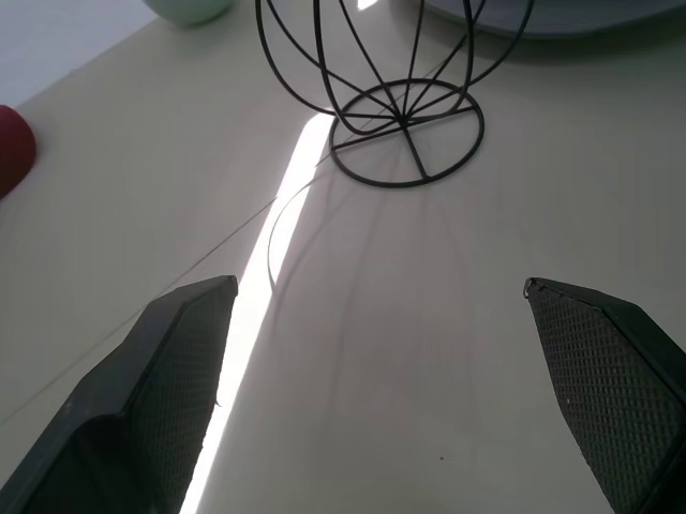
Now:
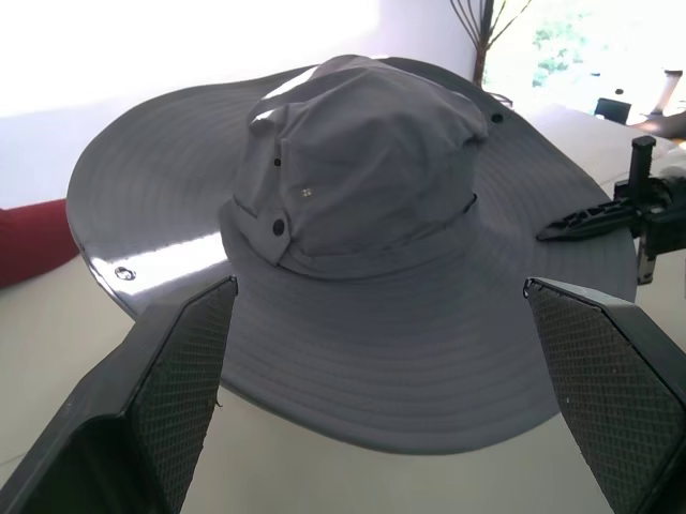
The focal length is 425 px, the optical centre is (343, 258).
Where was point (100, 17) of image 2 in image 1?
out of view
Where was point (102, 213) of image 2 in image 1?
out of view
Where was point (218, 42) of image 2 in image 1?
out of view
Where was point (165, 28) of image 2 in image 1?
out of view
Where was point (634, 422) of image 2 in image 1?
on the gripper
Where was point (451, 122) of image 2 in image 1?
out of view
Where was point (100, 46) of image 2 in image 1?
out of view
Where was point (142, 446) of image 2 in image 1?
on the gripper
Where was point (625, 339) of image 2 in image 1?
on the gripper
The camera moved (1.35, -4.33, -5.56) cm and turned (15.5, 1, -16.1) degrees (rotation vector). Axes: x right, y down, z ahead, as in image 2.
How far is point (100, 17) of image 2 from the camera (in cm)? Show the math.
Match in image 1: out of view, so can't triangulate
Estimated depth ≈ 65.5 cm
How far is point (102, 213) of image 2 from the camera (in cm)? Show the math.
Match in image 1: out of view, so can't triangulate
Estimated depth ≈ 20.5 cm
